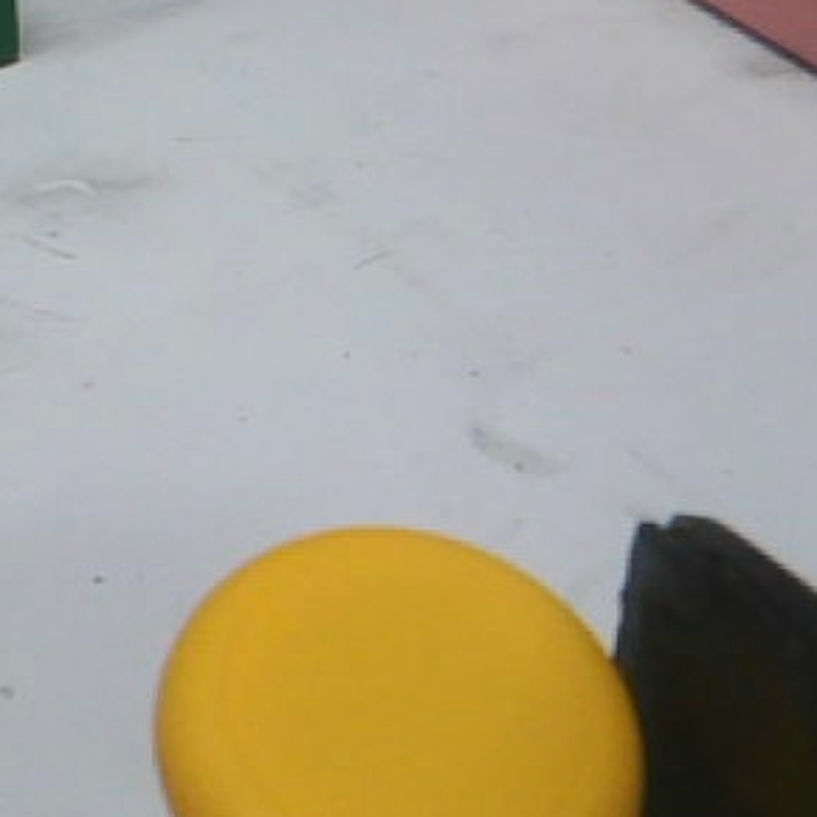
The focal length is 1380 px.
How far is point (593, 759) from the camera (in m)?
0.104
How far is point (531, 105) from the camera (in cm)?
32.4
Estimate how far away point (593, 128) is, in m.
0.317
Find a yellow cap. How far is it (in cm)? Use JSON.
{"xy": [401, 739], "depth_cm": 10.3}
